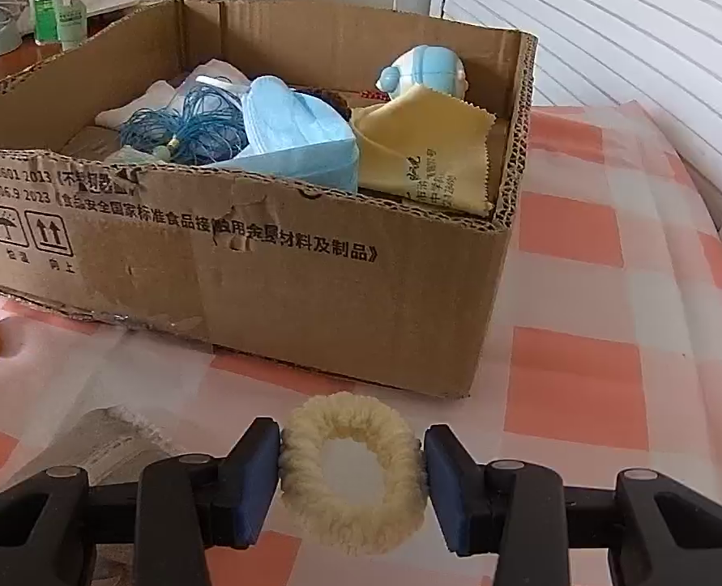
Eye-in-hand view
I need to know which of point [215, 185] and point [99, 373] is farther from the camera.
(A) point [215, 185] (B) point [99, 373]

(B)

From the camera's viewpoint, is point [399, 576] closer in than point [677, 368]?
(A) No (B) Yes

(B)

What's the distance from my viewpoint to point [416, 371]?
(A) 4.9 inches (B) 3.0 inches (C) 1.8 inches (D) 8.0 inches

(D)

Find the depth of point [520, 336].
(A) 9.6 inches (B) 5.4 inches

(A)

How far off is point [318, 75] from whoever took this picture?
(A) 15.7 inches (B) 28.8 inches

(A)

